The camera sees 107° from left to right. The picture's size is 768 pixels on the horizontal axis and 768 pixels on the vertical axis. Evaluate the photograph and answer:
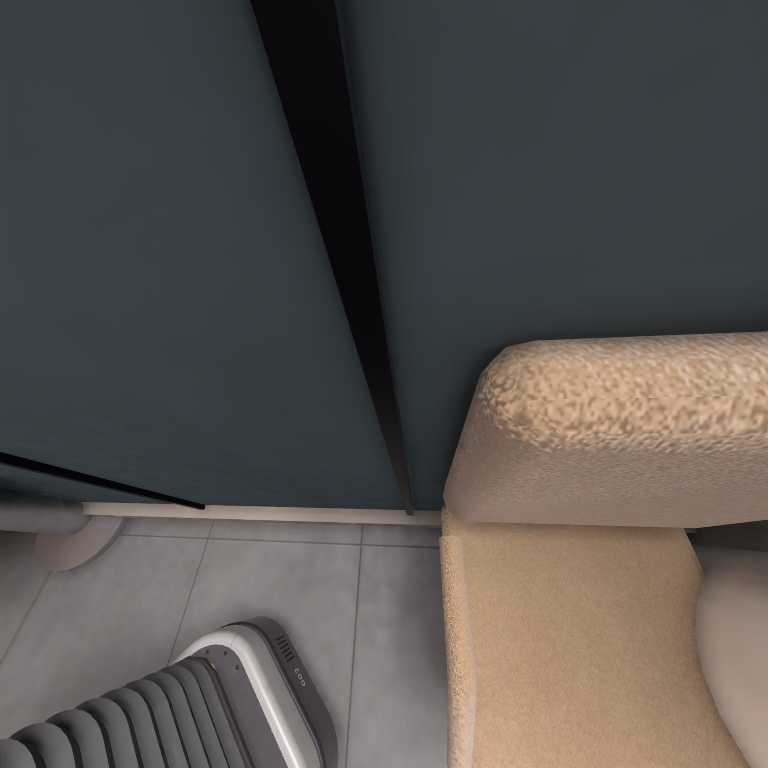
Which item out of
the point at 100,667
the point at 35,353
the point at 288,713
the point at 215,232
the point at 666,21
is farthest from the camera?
the point at 100,667

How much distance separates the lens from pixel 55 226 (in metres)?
0.15

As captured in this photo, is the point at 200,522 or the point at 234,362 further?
the point at 200,522

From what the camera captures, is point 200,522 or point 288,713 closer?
point 288,713

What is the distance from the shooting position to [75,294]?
0.20 meters

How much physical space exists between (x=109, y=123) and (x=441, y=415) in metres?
0.32

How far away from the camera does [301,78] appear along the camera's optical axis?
0.300 ft

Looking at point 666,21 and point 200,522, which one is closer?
point 666,21

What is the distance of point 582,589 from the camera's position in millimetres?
525

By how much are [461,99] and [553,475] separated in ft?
0.86

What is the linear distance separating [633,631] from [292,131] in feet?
2.60

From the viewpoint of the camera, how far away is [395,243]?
156 mm

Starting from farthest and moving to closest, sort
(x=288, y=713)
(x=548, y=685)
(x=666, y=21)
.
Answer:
(x=288, y=713)
(x=548, y=685)
(x=666, y=21)

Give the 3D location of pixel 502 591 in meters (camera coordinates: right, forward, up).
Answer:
(0.223, 0.536, -0.391)

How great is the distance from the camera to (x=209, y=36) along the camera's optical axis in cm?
9.6

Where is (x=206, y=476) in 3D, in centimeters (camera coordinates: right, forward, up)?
(-41.3, 66.1, -21.5)

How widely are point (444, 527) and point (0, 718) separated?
1.53 meters

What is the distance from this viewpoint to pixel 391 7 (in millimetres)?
89

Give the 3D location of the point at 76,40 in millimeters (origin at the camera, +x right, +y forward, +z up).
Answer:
(-106, 98, 118)

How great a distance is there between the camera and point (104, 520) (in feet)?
3.72

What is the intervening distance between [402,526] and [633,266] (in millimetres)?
1043

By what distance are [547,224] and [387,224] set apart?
81 mm

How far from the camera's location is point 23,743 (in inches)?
15.17
